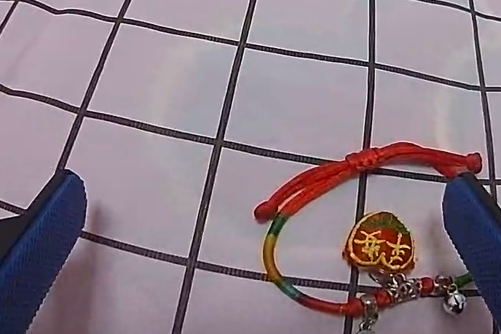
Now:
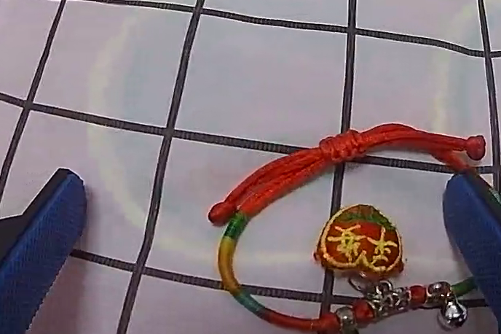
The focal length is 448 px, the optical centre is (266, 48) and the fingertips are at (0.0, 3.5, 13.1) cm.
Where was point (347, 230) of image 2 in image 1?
[370, 234]
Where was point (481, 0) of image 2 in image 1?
[478, 44]
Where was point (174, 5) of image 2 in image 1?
[220, 38]
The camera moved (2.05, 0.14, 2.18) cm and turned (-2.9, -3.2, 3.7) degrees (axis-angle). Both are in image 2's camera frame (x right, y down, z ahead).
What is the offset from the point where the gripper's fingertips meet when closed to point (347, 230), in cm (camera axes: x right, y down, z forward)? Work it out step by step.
Match in image 1: (370, 234)
Lens distortion: too large to triangulate
Depth ≈ 9.4 cm
Right of the camera ≈ 1.8 cm
Down from the camera ≈ 4.1 cm
From the fingertips = (right, down, depth) − fingertips = (1.8, 4.1, 9.4) − (0.0, 3.5, 13.1) = (1.8, 0.6, -3.7) cm
Between the fingers? maybe
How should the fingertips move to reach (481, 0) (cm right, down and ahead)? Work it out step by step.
Match in image 1: (478, 44)
Lens distortion: noticeable, but triangulation still works here
With the camera's turn undone = (478, 44) rotated by (2.9, 3.2, -3.7) degrees = (509, 6)
Parallax in x = 509 − 481 = 28 px
Pixels from centre = 509 − 266 = 243 px
Depth = (focal length × move right − pixels from centre × move ahead) ÷ parallax = (448 × 2.05 − 243 × 2.18) ÷ 28 = (918.4 − 529.74) ÷ 28 = 388.66 ÷ 28 = 13.9 cm
Right of the camera ≈ 7.3 cm
Down from the camera ≈ -1.6 cm
From the fingertips = (right, down, depth) − fingertips = (7.3, -1.6, 13.9) − (0.0, 3.5, 13.1) = (7.3, -5.1, 0.8) cm
Between the fingers? no
